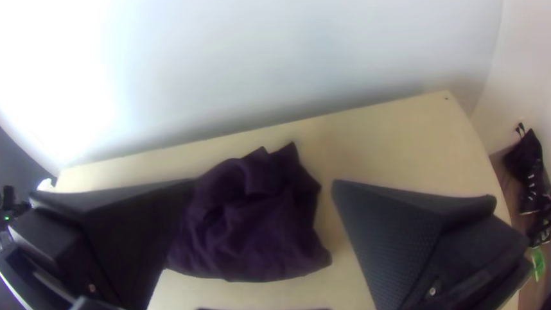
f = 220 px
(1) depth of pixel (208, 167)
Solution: 36.6 centimetres from the camera.
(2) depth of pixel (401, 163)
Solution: 27.3 centimetres from the camera.
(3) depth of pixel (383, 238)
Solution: 6.8 centimetres from the camera.
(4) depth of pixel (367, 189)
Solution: 8.0 centimetres from the camera.
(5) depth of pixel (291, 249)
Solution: 20.6 centimetres from the camera.
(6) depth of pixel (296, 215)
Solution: 22.9 centimetres from the camera.
